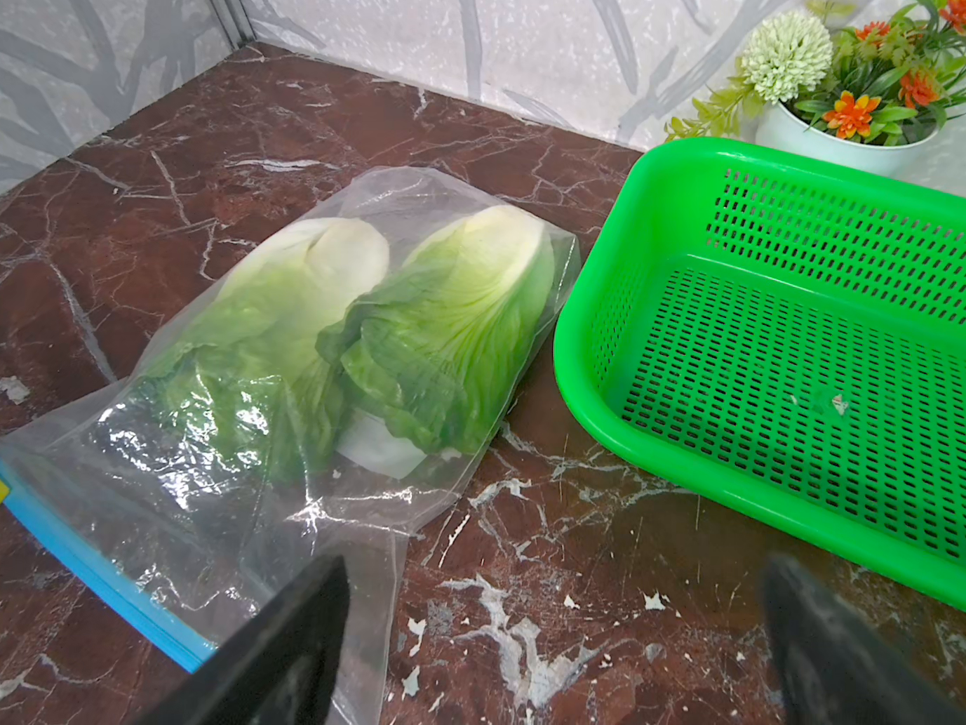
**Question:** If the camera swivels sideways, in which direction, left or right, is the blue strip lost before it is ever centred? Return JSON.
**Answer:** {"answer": "right"}

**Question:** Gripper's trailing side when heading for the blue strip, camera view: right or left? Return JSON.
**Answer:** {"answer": "right"}

